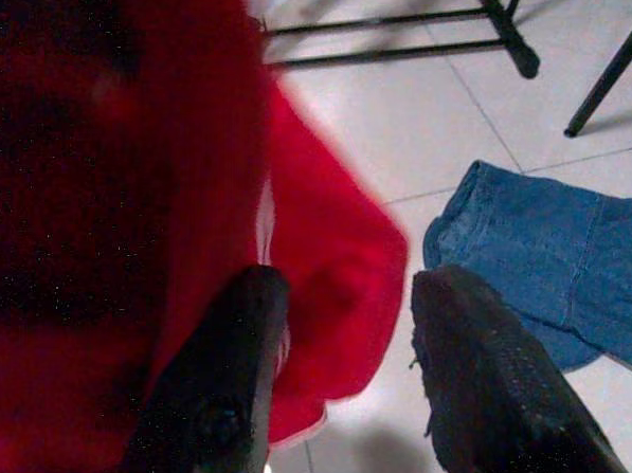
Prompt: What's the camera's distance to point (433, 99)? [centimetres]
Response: 94.6 centimetres

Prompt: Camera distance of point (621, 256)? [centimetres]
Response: 71.7 centimetres

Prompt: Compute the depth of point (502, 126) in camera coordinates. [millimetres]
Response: 898 millimetres

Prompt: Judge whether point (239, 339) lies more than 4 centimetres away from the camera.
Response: yep

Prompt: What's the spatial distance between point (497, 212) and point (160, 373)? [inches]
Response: 31.6 inches

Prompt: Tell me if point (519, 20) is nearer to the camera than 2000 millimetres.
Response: yep

